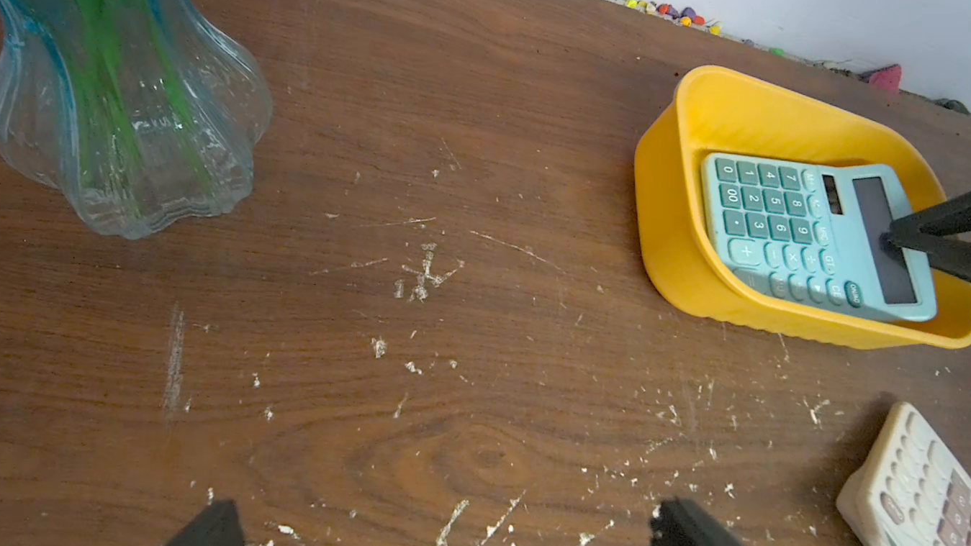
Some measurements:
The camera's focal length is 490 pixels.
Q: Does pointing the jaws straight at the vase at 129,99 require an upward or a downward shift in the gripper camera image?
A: Up
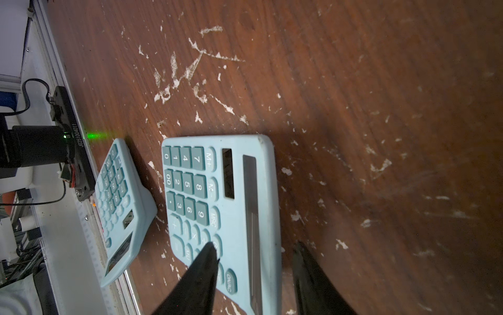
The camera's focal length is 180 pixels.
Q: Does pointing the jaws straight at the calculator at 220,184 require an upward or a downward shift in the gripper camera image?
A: Up
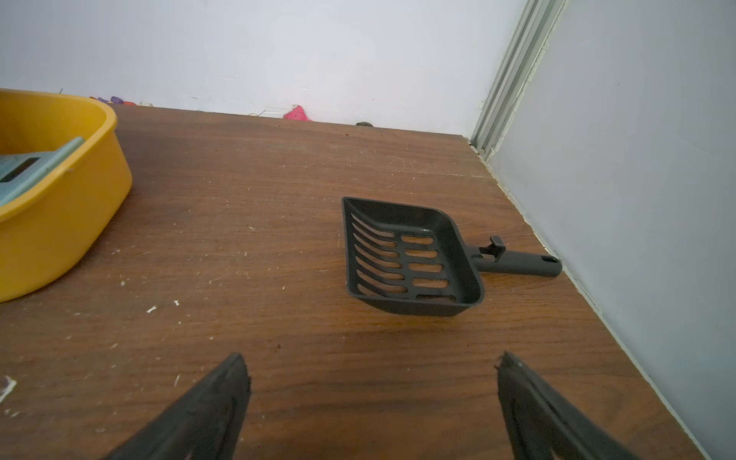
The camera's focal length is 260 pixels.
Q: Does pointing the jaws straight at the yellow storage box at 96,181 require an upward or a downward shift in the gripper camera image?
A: Up
